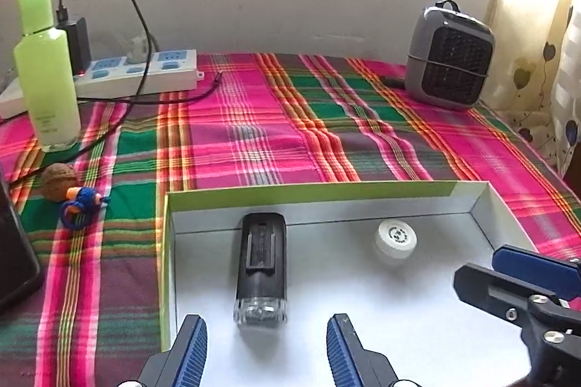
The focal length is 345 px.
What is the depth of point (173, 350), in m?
0.10
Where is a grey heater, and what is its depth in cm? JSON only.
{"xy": [451, 58], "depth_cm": 34.0}
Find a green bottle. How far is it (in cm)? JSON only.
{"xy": [46, 75], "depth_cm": 21.6}
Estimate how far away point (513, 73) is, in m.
0.51
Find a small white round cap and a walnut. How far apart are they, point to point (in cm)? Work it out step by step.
Small white round cap: pixel (396, 241), depth ≈ 20.1 cm
Walnut: pixel (59, 181), depth ≈ 21.0 cm
Gap in the image plane ≈ 23.0 cm
Depth gap = 21.0 − 20.1 = 0.9 cm
Distance = √(gap in the image plane² + depth gap²) = √(23.0² + 0.9²) = 23.0 cm
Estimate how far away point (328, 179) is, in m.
0.26
